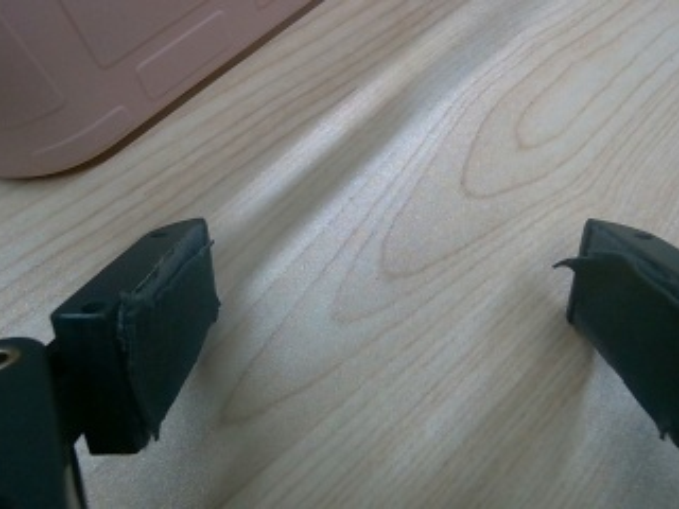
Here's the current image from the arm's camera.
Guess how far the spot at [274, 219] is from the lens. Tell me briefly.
Around 11.0 centimetres.
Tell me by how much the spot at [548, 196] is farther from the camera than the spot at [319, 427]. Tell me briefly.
Just about 2.1 centimetres.
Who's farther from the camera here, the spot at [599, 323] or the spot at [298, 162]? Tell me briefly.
The spot at [298, 162] is more distant.
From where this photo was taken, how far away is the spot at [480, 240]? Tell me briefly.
That's 10.6 centimetres.
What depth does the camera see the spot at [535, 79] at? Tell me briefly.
Somewhere near 12.8 centimetres.
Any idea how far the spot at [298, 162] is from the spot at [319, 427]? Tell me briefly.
Looks like 6.4 centimetres.
